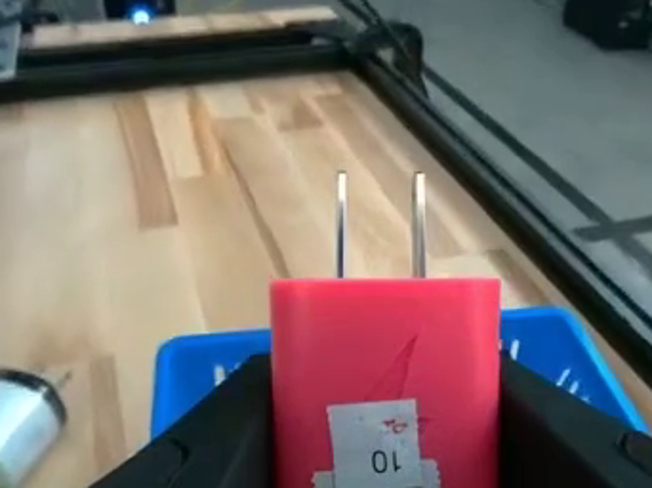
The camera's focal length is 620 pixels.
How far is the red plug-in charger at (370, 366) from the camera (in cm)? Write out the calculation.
True span ≈ 3.1 cm
Opposite edges: (273, 366), (498, 366)
Apparent span = 498 − 273 = 225 px
Depth = focal length × true span ÷ apparent span = 620 × 3.1 ÷ 225 = 8.5 cm
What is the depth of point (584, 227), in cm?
186.5
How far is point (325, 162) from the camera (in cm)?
43.1
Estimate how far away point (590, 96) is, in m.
2.618
